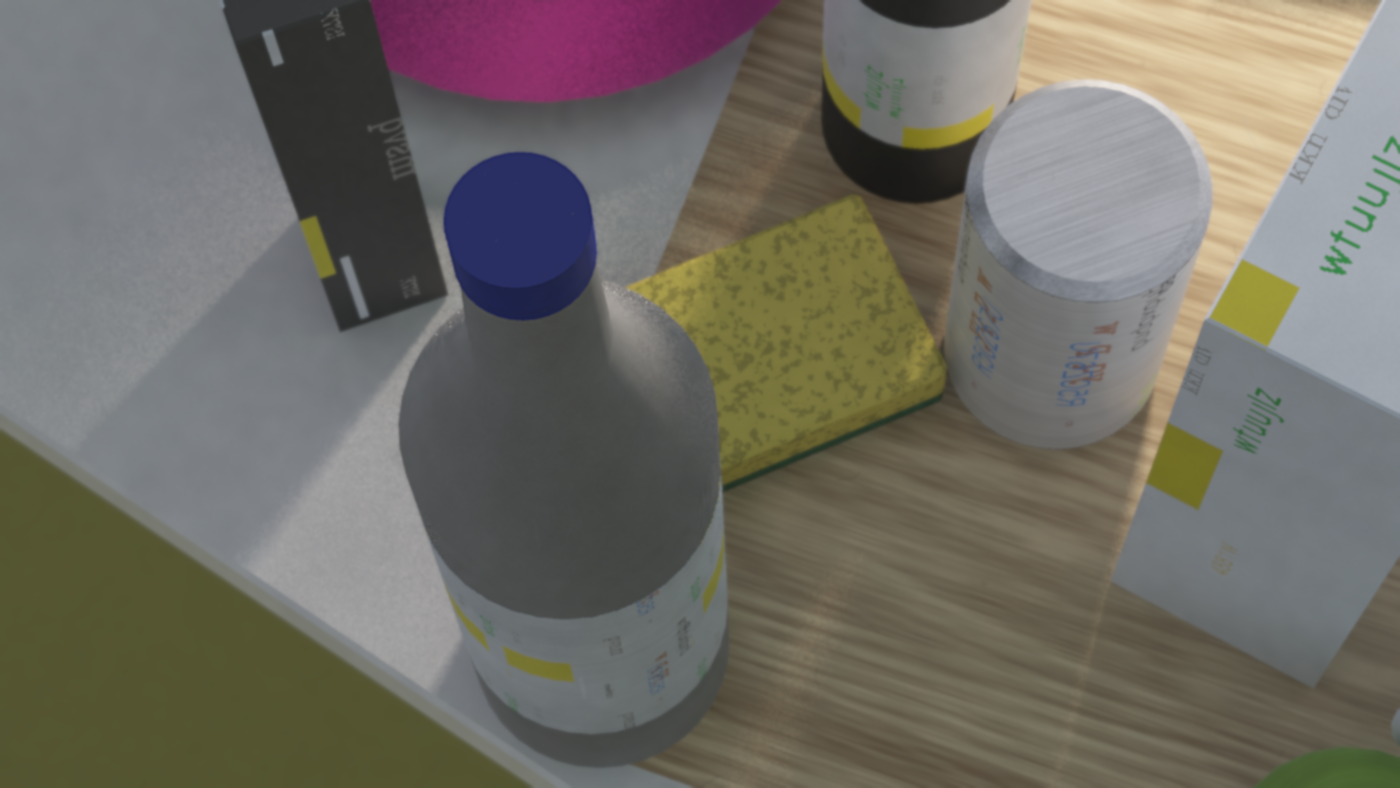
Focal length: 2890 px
Which is farther from the spot the photo was taken from, the sponge located at [802, 337] or the point at [523, 206]? Reply in plain English.
Probably the sponge located at [802, 337].
Of the two, the bottle located at [568, 478] and the can located at [1073, 261], which is closest to the camera? Reply in plain English.
Looks like the bottle.
From this vantage point, how far off is the point at [1351, 119]? In inches, please. Reply in plain English.
About 27.2 in.
